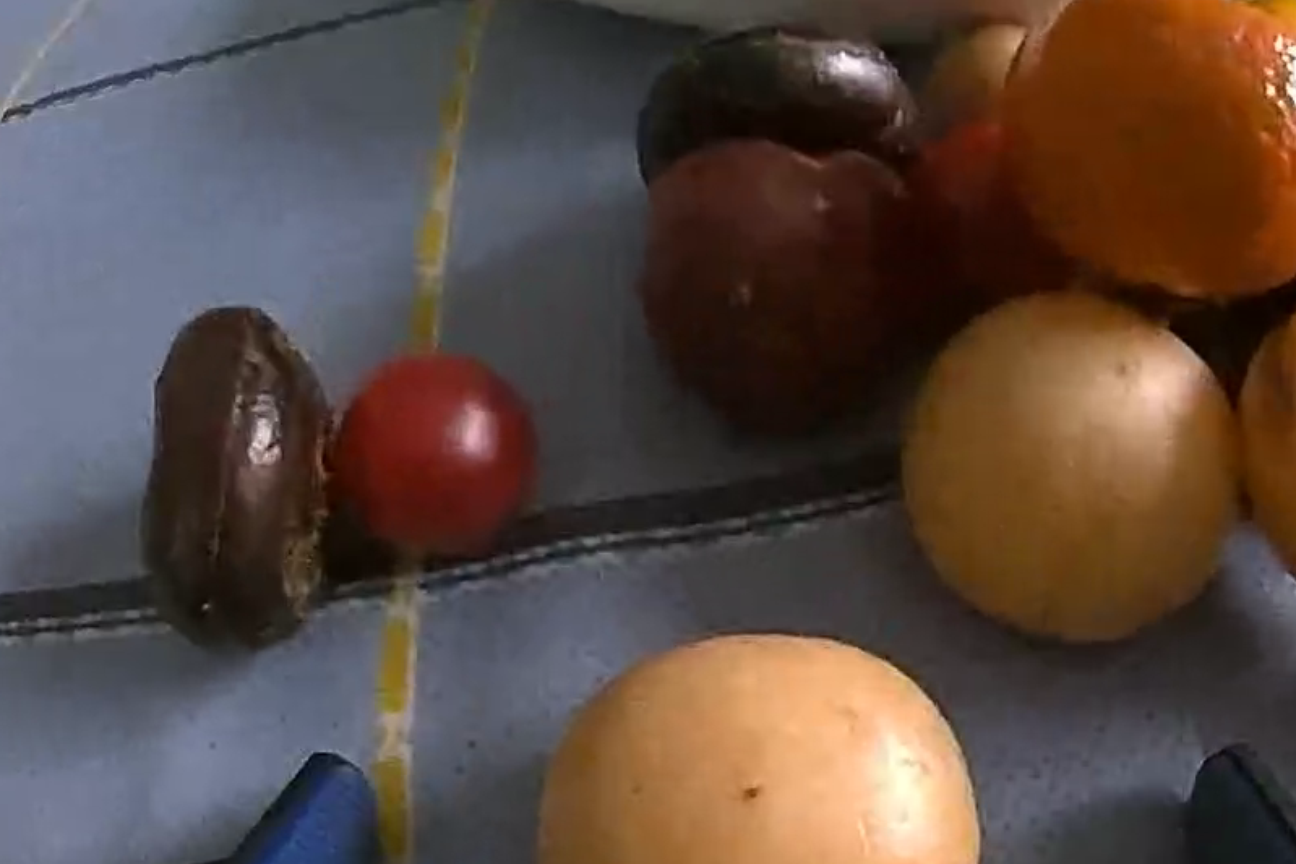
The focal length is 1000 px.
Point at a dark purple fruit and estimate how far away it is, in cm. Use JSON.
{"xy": [234, 496], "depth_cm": 10.2}
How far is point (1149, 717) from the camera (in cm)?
11.8
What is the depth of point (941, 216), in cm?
13.4
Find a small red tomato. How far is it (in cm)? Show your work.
Location: (433, 453)
Edge pixels: (375, 537), (493, 372)
Size in the image = √((493 - 375)² + (537 - 372)²) = 203 px
Physical size ≈ 2.6 cm
Depth = focal length × physical size / size in the image = 1000 × 2.6 / 203 = 12.8 cm
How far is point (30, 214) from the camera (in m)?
0.182
